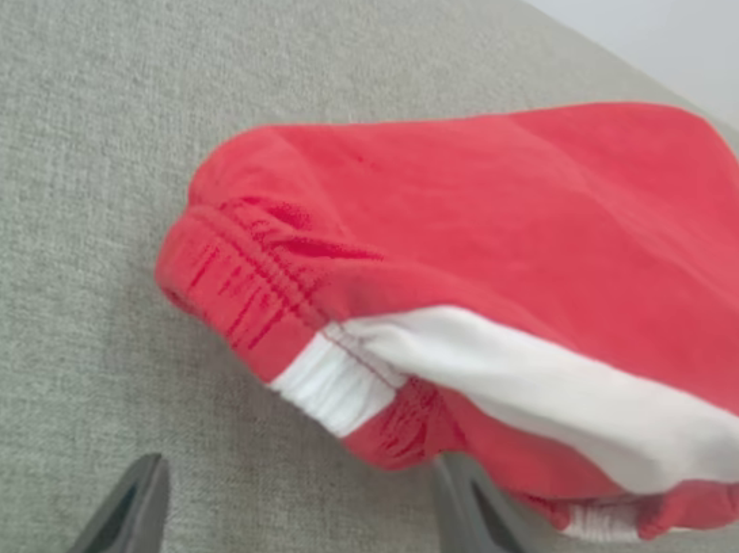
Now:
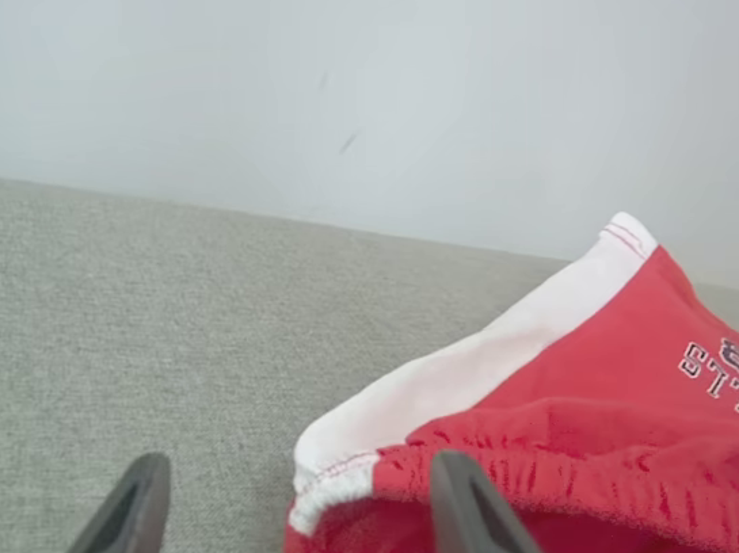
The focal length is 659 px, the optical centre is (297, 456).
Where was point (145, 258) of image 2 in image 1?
out of view
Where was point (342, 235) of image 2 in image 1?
out of view
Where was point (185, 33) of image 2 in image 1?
out of view
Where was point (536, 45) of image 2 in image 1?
out of view
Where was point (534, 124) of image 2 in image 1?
out of view
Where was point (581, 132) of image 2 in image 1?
out of view
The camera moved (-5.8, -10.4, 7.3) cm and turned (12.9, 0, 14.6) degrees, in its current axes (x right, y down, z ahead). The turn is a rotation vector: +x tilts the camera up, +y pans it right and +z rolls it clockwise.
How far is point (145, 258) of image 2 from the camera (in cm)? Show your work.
Match in image 1: out of view, so can't triangulate
Estimated depth ≈ 25.4 cm
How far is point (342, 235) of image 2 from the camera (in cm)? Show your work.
Match in image 1: out of view, so can't triangulate
Estimated depth ≈ 34.2 cm
